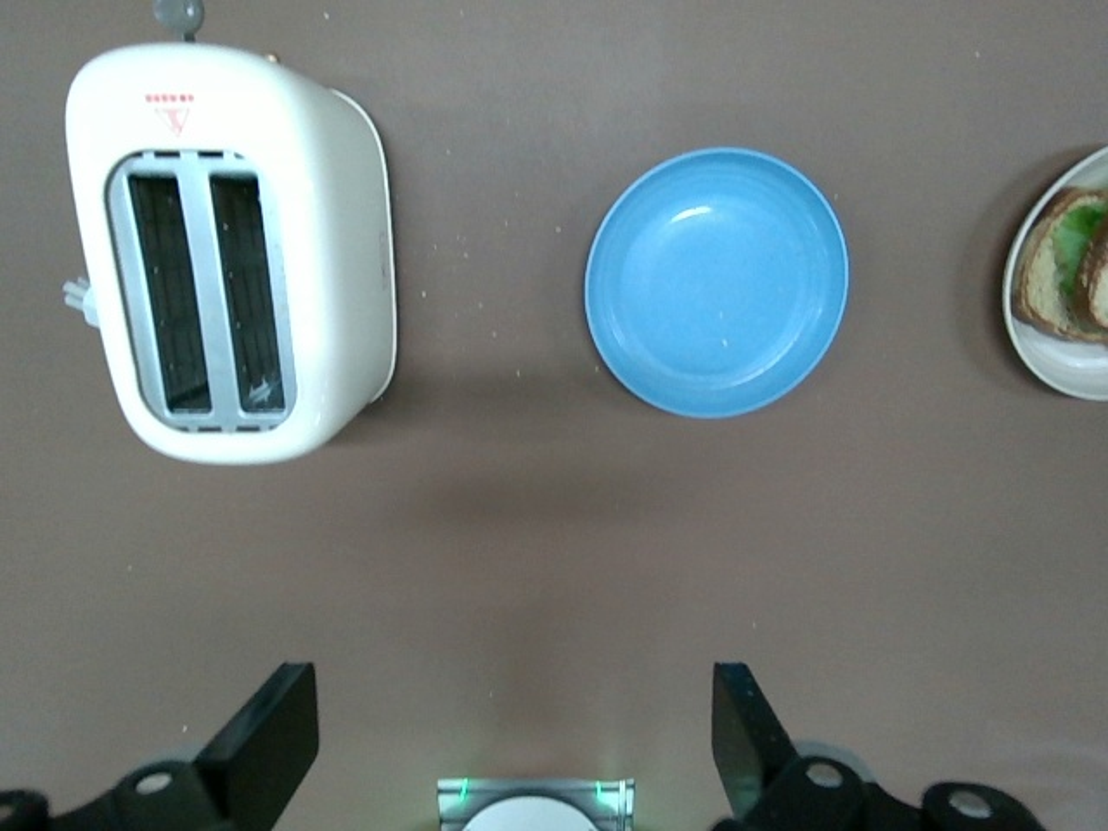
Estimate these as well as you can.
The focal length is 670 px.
Q1. If someone blew on the white toaster from the side facing away from the middle of the photo, which way would it drift in the image, left or right?
A1. right

Q2. Which half of the photo, right or left, would you crop off to get rid of the white toaster?
A2. left

